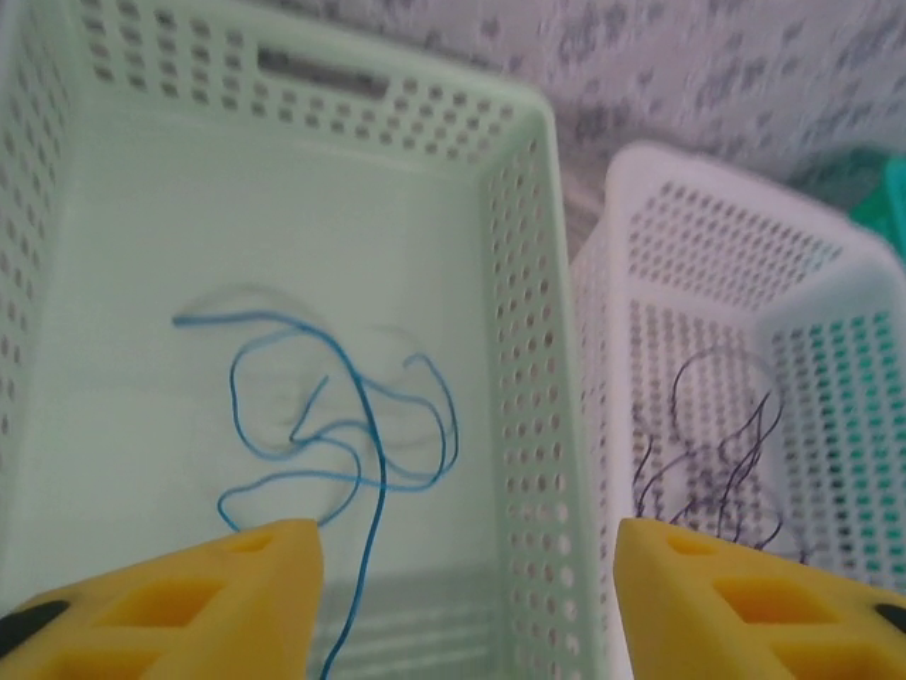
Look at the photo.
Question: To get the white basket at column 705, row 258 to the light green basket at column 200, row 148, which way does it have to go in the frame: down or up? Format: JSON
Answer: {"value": "up"}

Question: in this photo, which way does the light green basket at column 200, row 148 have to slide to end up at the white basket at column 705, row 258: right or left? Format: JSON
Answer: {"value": "right"}

